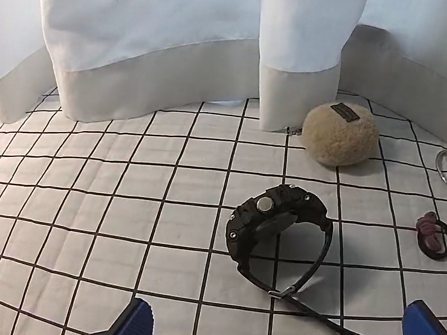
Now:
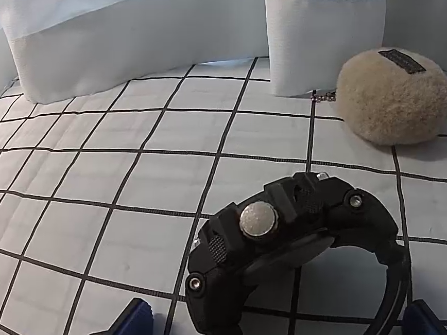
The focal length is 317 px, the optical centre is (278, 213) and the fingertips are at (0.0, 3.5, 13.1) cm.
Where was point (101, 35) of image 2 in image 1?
[135, 76]
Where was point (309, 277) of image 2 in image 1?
[284, 240]
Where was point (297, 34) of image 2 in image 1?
[279, 91]
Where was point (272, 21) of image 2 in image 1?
[262, 84]
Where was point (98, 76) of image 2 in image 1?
[132, 106]
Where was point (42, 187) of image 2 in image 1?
[102, 187]
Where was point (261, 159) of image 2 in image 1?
[254, 174]
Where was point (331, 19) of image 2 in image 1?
[301, 83]
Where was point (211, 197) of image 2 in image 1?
[227, 196]
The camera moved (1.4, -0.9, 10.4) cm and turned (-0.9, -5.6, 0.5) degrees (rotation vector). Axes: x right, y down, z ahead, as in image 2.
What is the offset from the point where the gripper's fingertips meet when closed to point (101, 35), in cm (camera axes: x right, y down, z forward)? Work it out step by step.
In image 1: (135, 76)
Lens distortion: too large to triangulate
Estimated depth ~ 17.7 cm
Right of the camera ~ -12.9 cm
Down from the camera ~ -13.0 cm
Offset = (right, down, depth) - fingertips = (-12.9, -13.0, 17.7) - (0.0, 3.5, 13.1) = (-12.9, -16.5, 4.6) cm
Would the fingertips close on that exact spot? no
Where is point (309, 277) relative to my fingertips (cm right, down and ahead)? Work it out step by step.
In image 1: (284, 240)
Lens distortion: small
Corrected for the turn = (284, 240) rotated by (0.9, 5.6, -0.5) degrees = (315, 235)
Disparity in y = 235 - 277 = -42 px
Pixels from centre = 235 - 213 = 22 px
Depth = (focal length * move down - pixels from centre * move ahead) / disparity = (317 * (-0.9) - 22 * 10.4) / (-42) = (-285.3 - 228.8) / (-42) = -514.1 / (-42) = 12.2 cm
Right of the camera = (x - centre x) * depth / focal length = (309 - 278) * 12.2 / 317 = 1.2 cm
Down from the camera = (y - centre y) * depth / focal length = (277 - 213) * 12.2 / 317 = 2.5 cm
Offset = (right, down, depth) - fingertips = (1.2, 2.5, 12.2) - (0.0, 3.5, 13.1) = (1.2, -1.0, -0.9) cm
Would the fingertips close on that exact spot? maybe
